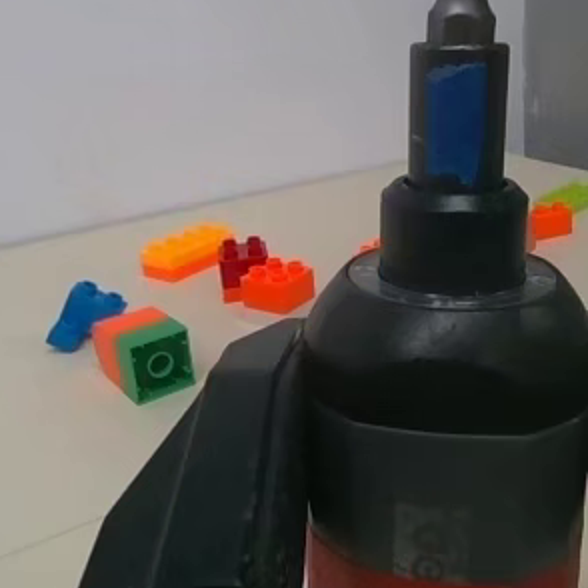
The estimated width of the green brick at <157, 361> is 3.4 centimeters.
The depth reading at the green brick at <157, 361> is 38.5 centimeters.
